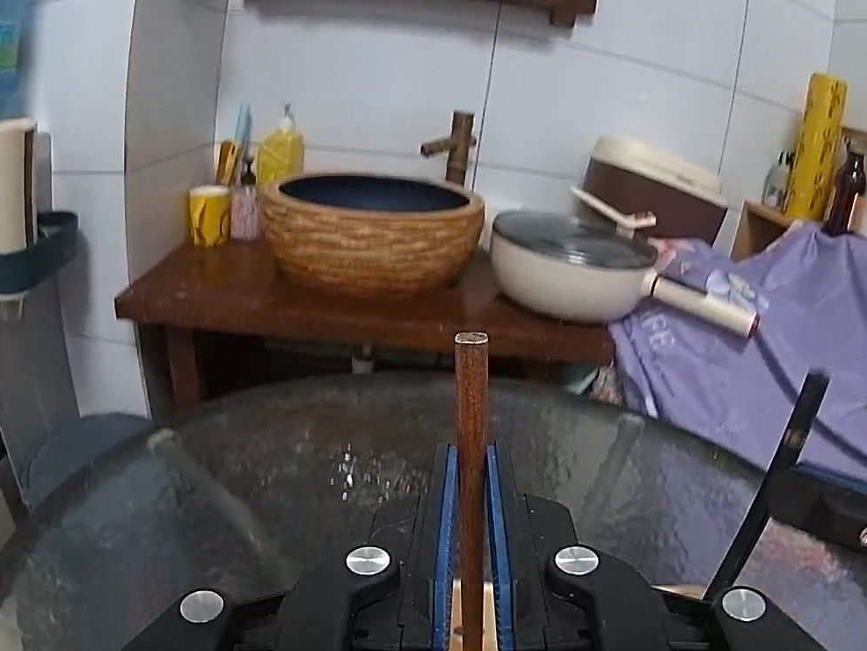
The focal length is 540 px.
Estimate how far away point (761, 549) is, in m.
0.427
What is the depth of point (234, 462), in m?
0.453
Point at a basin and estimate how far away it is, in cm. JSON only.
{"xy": [360, 236], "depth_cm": 75.2}
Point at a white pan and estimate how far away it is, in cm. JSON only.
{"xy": [560, 267], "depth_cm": 79.4}
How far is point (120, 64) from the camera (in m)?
0.629
